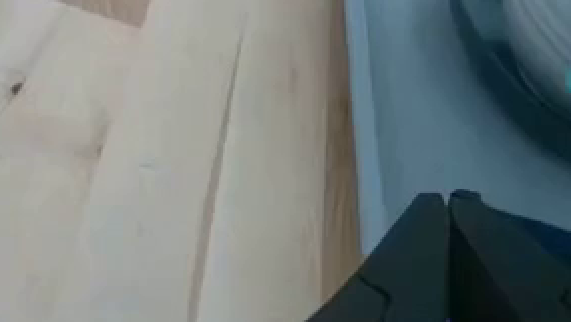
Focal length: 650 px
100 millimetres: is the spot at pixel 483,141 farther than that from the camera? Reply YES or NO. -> YES.
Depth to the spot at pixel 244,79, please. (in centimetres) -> 28.9 centimetres.
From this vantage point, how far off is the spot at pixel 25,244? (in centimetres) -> 21.5 centimetres.
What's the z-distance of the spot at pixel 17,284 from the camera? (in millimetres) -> 207 millimetres.
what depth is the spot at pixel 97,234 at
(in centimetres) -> 22.5 centimetres.
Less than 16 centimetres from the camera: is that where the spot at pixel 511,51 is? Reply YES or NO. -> NO.
